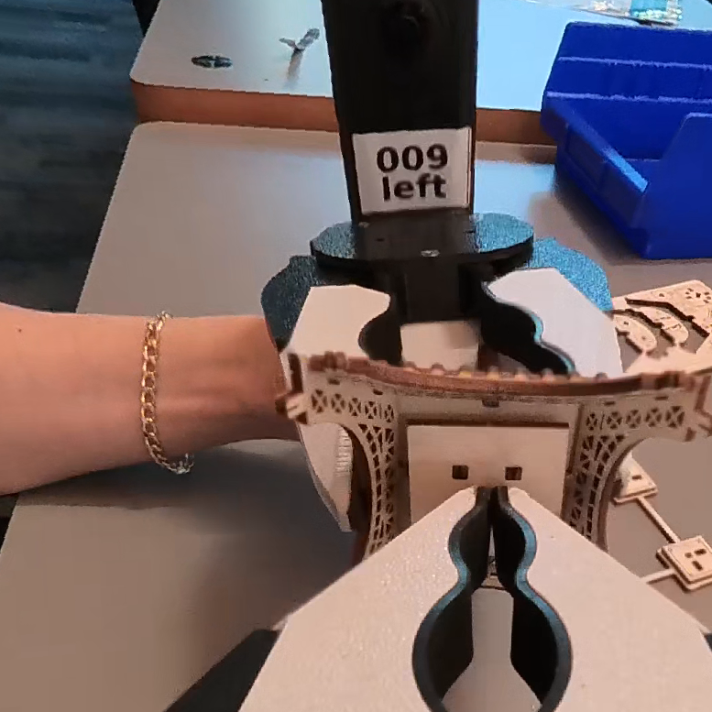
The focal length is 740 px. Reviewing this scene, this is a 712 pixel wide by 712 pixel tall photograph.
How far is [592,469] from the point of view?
5.60 inches

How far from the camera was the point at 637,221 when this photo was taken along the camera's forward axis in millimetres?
539

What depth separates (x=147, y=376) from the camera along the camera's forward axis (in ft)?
1.094

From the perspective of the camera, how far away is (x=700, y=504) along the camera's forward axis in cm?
34.0

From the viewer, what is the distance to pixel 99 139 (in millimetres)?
2786

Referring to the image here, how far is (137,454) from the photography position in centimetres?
34.2

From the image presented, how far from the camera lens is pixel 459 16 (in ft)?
0.804
